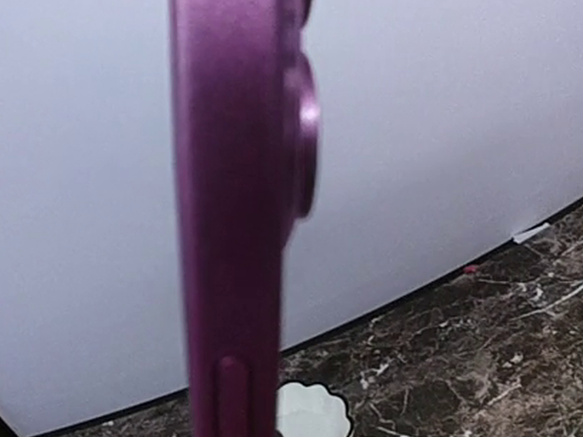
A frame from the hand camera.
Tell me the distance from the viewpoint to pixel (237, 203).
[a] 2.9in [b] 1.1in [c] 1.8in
c
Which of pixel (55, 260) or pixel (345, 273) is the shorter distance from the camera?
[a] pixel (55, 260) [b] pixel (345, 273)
a
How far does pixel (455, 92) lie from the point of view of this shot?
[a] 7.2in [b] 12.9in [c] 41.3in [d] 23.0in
d
